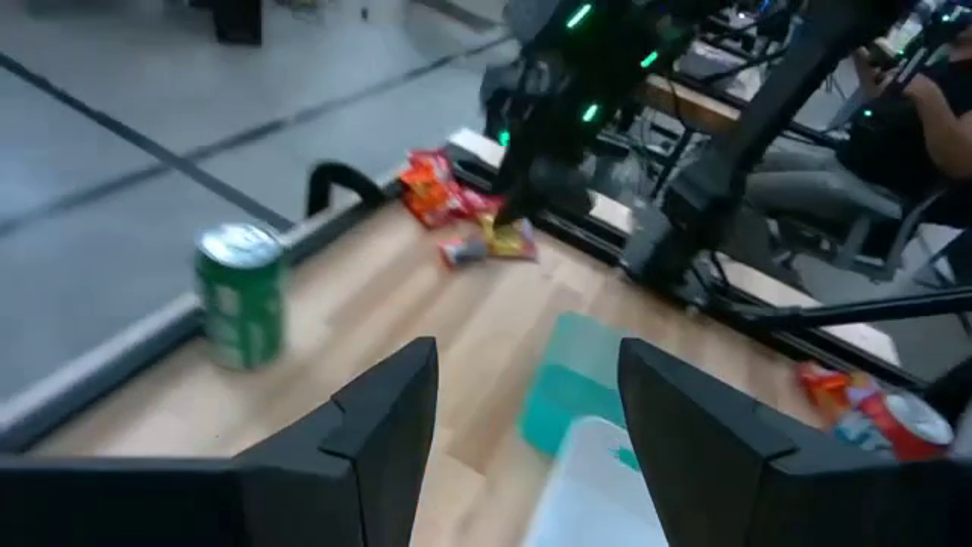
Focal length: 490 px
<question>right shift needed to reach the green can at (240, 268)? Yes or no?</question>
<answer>No</answer>
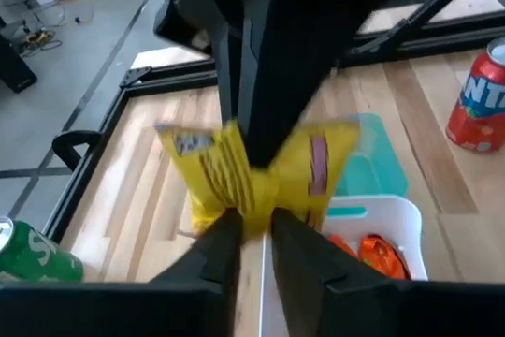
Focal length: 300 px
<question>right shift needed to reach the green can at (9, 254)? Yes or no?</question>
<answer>No</answer>
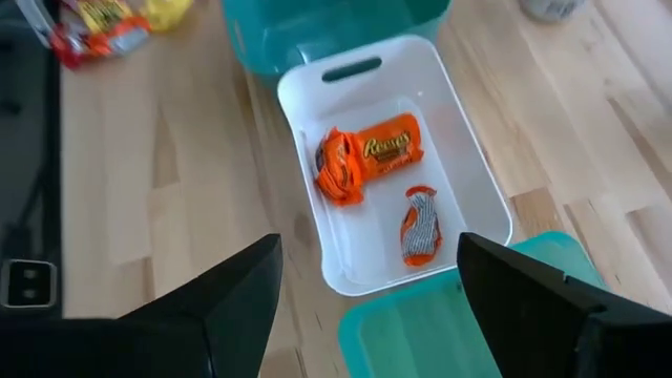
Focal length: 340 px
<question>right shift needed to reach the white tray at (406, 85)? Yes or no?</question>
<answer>Yes</answer>
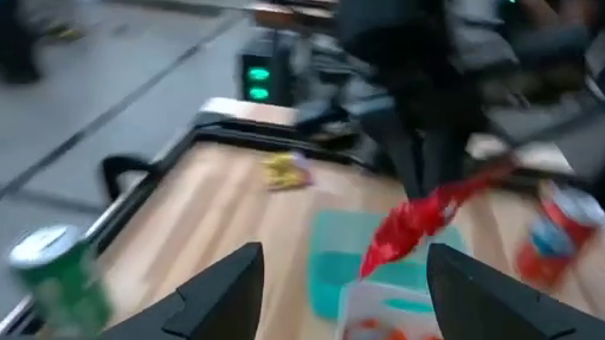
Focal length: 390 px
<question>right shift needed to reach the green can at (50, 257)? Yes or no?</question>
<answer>No</answer>
